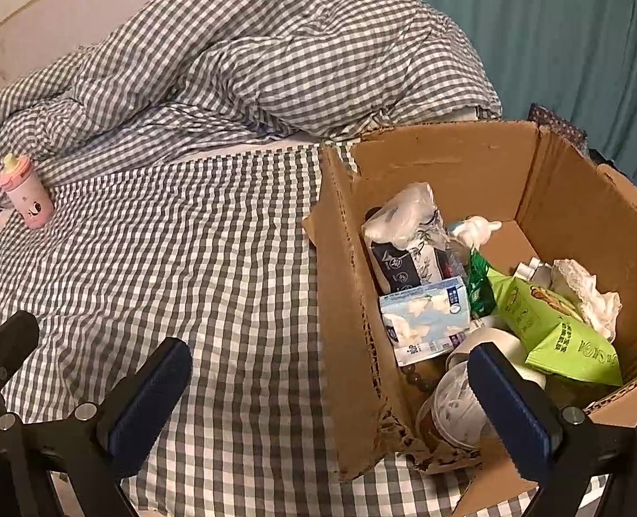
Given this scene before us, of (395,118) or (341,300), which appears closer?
(341,300)

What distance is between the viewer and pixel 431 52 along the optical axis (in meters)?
0.482

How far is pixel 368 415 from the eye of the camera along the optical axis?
0.474 feet

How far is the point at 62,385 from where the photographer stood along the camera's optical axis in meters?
0.285

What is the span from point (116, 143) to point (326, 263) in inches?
22.22

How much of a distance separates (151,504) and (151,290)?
0.845 feet

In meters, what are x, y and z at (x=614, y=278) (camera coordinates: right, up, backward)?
(0.280, -0.022, -0.223)

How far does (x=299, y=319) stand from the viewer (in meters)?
0.337

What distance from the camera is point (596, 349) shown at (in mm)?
166

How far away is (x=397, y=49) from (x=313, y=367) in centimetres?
51.6

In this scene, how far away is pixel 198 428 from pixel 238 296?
157 millimetres

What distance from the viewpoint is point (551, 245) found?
0.325 metres

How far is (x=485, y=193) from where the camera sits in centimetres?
36.5

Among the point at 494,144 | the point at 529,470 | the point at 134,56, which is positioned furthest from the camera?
the point at 134,56

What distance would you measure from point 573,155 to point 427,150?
0.164 meters

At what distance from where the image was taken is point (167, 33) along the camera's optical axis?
41.9cm

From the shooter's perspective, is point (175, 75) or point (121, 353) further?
point (175, 75)

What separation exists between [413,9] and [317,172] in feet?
1.235

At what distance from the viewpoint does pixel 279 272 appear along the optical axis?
380 millimetres

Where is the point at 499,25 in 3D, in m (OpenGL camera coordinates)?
(0.862, 1.116, -1.130)

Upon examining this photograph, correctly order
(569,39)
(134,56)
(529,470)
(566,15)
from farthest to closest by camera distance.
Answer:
(569,39) > (566,15) > (134,56) > (529,470)

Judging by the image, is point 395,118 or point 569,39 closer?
point 395,118

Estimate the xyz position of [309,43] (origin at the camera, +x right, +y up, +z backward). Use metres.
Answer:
(-0.018, 0.337, -0.446)
